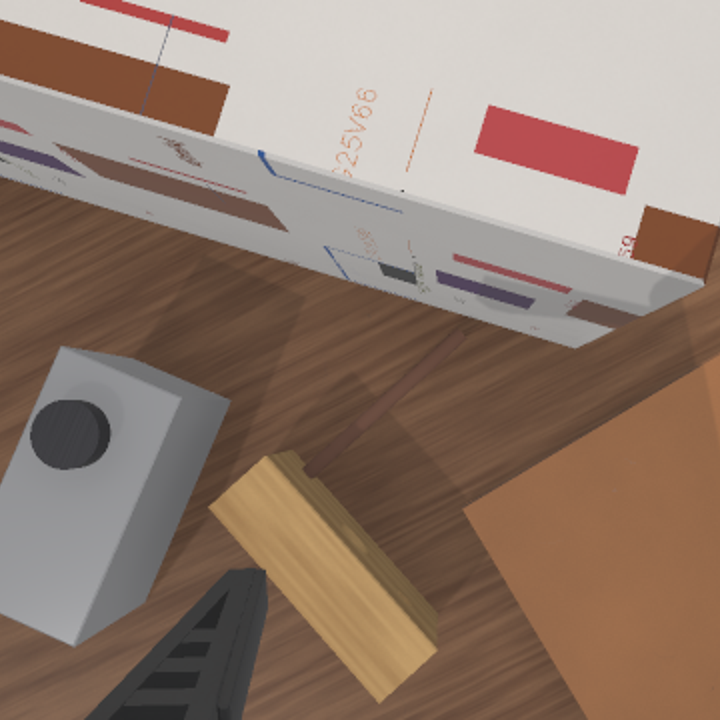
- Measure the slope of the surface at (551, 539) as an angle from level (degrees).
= 0
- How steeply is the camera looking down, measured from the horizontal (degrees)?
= 83
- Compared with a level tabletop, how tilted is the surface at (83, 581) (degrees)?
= 0
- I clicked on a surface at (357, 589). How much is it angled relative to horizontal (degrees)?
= 0
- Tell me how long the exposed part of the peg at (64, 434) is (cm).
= 0.8
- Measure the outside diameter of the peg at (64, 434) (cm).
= 1.8
